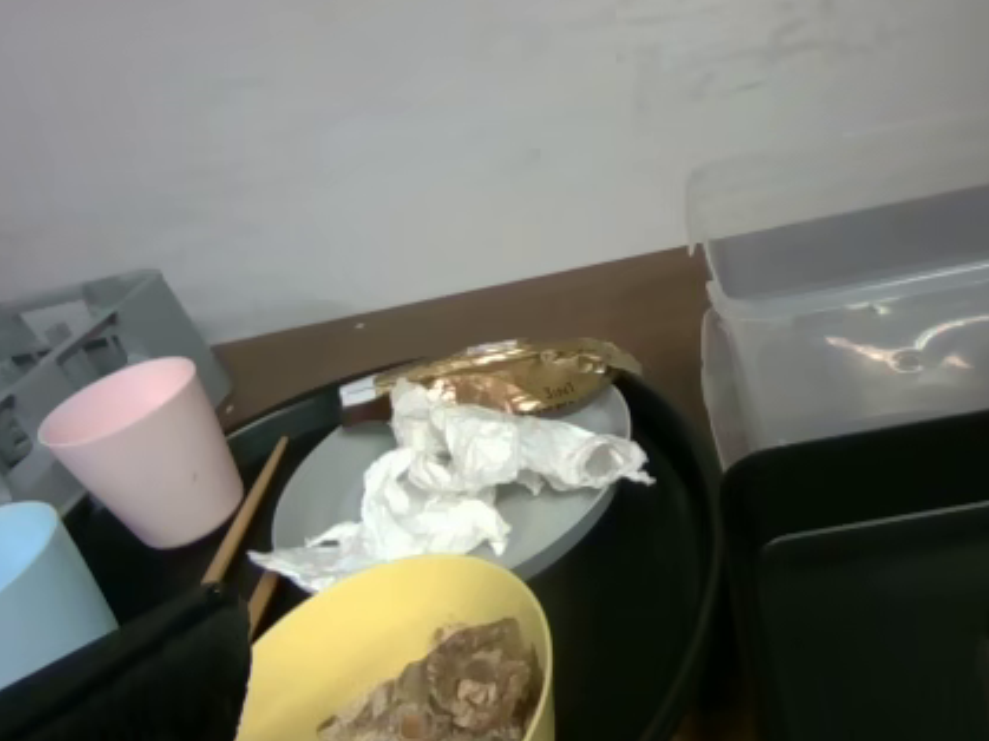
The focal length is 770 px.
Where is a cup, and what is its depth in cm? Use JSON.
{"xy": [131, 433], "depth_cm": 37.2}
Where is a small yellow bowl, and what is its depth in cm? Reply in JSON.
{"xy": [341, 645], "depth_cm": 28.8}
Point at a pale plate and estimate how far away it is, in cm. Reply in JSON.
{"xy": [551, 520], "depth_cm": 36.3}
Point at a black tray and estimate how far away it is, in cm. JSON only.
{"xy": [895, 522], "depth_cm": 31.9}
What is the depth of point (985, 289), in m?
0.29
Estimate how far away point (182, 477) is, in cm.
39.8
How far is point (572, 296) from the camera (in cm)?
58.5
